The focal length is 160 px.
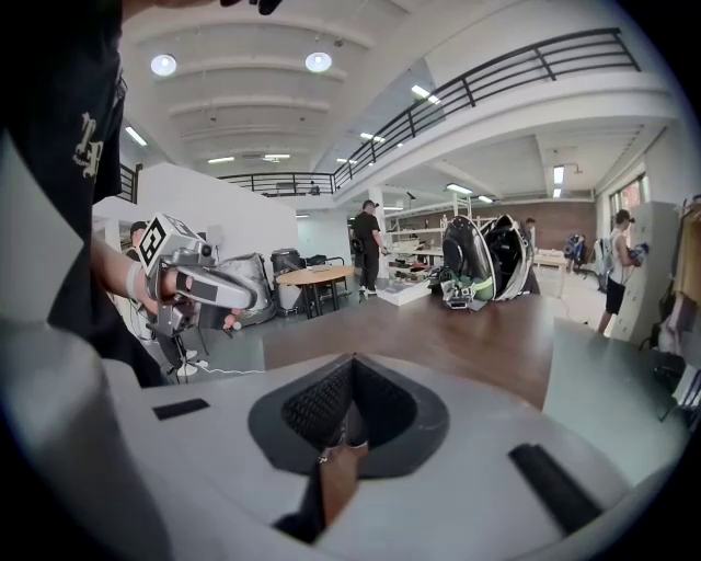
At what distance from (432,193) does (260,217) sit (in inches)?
191.83

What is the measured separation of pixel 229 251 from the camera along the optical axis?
290.2 cm

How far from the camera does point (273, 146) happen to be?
5055 mm

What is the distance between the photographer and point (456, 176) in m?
3.359

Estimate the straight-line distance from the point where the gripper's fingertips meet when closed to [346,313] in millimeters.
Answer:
681

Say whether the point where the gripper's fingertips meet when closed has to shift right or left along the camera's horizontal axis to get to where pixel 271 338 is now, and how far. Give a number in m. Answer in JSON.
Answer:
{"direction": "left", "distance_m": 0.327}

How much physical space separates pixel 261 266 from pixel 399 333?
245.1 centimetres

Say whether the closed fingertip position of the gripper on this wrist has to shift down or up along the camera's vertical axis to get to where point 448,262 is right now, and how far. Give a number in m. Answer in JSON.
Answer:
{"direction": "up", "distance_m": 0.119}

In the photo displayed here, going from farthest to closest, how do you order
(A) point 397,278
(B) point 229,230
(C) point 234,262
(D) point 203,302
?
(A) point 397,278
(B) point 229,230
(C) point 234,262
(D) point 203,302

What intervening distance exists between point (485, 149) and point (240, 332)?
539.2 centimetres

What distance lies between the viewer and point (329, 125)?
4528 mm

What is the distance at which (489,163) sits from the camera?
2.703 metres

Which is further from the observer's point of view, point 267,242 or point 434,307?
point 267,242

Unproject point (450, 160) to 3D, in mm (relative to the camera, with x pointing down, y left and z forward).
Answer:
(-2484, -2115, 2853)

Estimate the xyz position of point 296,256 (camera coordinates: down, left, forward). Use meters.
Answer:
(-0.361, 1.150, 3.218)

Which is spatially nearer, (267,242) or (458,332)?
(458,332)

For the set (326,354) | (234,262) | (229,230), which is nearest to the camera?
(326,354)

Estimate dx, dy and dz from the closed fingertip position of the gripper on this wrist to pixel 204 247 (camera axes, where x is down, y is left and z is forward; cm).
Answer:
(-9.4, 21.5, 8.9)

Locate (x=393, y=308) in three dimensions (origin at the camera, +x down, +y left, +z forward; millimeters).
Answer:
(162, -195, 773)

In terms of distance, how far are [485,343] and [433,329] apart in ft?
0.620

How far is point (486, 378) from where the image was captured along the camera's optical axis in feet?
0.991

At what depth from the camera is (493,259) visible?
2.379 feet

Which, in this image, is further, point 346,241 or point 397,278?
point 346,241

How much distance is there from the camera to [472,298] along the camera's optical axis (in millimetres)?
646

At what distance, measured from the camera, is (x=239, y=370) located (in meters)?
1.357

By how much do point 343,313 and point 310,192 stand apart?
6.070m

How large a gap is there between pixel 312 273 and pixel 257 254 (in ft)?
3.530
